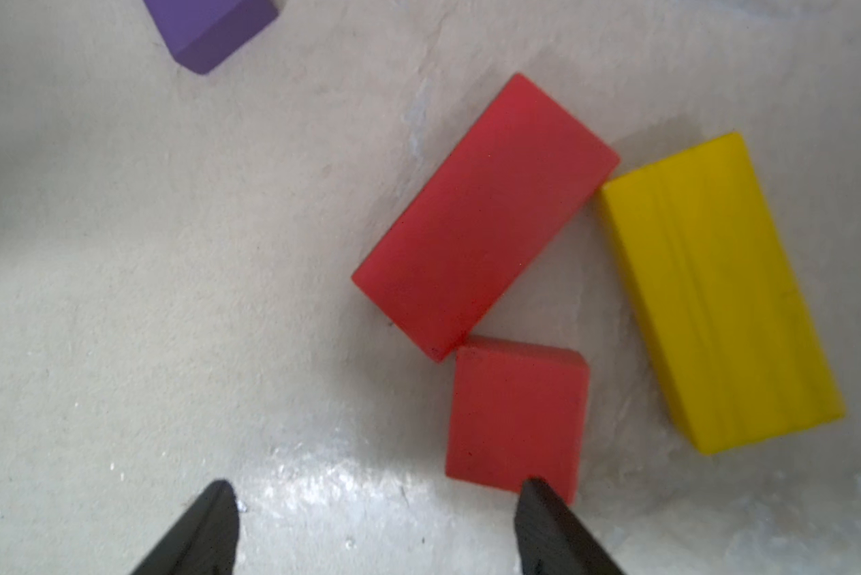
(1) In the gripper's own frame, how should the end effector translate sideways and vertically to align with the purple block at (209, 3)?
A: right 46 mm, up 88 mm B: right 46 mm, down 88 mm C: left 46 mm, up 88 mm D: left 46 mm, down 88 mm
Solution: C
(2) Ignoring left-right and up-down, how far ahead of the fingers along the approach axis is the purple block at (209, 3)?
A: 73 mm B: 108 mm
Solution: A
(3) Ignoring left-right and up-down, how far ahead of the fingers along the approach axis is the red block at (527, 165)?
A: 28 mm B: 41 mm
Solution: B
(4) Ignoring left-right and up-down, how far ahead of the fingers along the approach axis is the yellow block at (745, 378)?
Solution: 15 mm
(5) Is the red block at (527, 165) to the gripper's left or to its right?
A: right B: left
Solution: A
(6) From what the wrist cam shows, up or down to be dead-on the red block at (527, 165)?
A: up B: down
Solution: A
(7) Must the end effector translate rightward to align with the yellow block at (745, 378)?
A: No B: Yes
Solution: B
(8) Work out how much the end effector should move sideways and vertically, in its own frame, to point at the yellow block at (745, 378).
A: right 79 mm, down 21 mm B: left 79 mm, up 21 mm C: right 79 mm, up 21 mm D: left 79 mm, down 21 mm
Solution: C
